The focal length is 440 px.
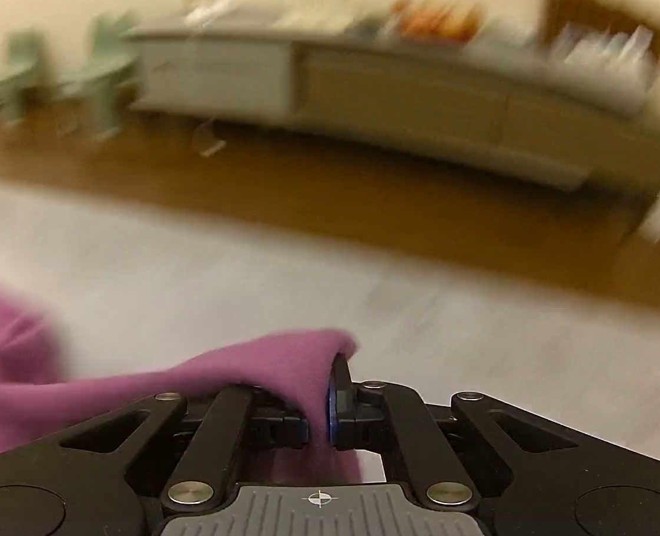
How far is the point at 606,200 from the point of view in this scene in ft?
4.317

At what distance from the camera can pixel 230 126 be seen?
162.9 cm

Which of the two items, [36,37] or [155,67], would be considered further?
[36,37]

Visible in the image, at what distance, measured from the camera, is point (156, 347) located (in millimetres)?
350

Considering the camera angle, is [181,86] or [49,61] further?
[49,61]

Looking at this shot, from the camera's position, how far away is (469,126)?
1.121 m

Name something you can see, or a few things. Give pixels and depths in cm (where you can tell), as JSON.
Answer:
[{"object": "purple pants", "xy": [257, 367]}, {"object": "tabletop", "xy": [434, 320], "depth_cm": 37.7}]

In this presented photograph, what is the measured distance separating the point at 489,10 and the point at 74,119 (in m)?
1.824

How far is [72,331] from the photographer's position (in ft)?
1.167

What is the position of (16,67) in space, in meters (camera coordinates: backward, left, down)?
(-1.811, 1.770, -1.144)

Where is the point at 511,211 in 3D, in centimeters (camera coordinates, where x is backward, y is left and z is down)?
(-126.4, -55.8, -17.4)

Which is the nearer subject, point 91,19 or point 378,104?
point 378,104

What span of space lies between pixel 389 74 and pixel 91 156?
121.2cm

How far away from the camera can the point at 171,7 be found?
4.896 feet

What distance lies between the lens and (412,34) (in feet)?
3.635

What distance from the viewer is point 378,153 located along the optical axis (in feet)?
4.870

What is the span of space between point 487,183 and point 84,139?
1.657m

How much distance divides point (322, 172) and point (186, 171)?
46.7 centimetres
